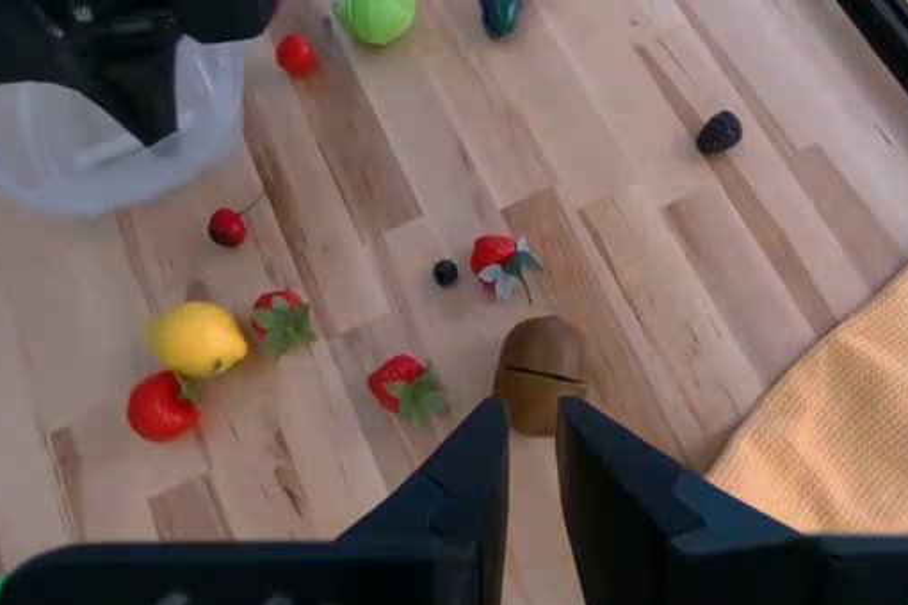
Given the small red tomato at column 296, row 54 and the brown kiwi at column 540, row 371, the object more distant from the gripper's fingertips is the small red tomato.
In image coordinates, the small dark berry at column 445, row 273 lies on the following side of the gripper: left.
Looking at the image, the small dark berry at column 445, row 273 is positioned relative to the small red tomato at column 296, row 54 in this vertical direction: down.
